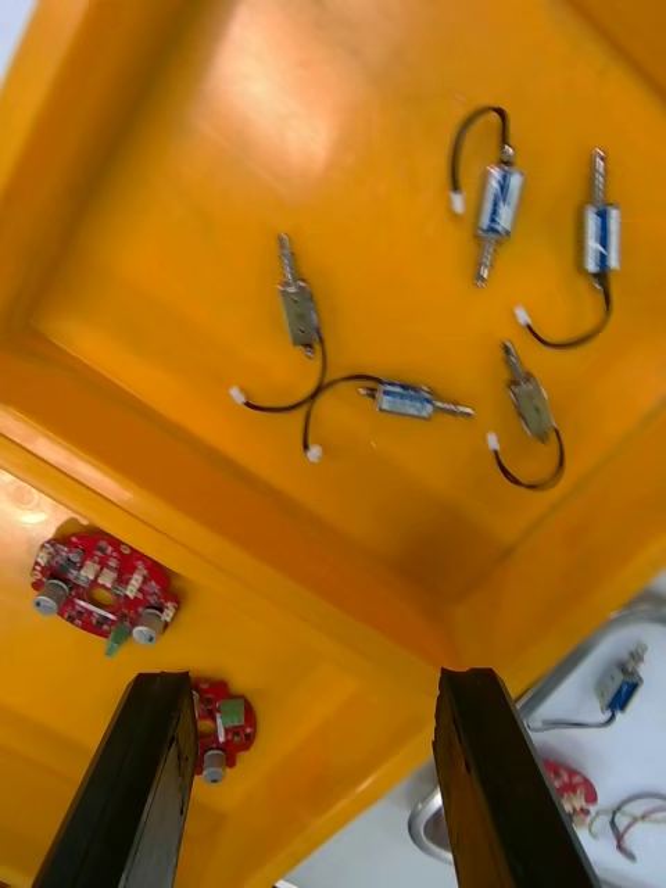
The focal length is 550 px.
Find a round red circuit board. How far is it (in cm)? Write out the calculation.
Position in the image: (100, 584)
Opposite edges: (36, 557), (174, 615)
Size in the image = sqrt((174 - 36)^2 + (615 - 557)^2) = 150 px
Actual size: about 8.9 cm
Distance = focal length * actual size / size in the image = 550 * 8.9 / 150 = 32.6 cm
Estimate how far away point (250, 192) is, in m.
0.261
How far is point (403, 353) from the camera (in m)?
0.287
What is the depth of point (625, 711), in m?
0.372
